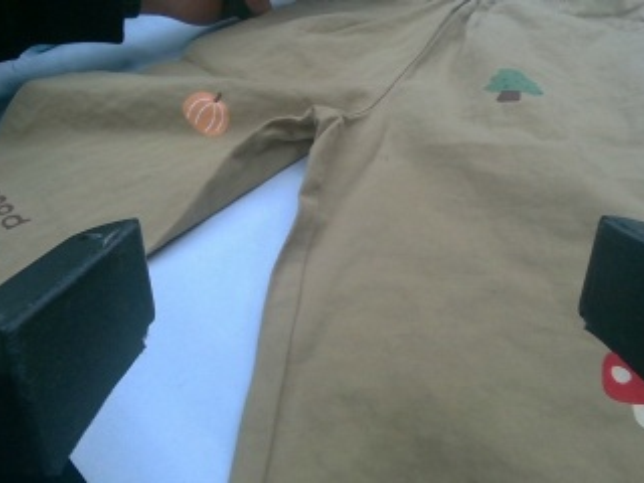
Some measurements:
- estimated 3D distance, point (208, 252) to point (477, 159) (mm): 138
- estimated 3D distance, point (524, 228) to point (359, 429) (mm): 110
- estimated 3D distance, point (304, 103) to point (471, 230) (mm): 125
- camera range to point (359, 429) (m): 0.136
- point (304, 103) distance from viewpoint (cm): 25.4
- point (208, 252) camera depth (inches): 7.7
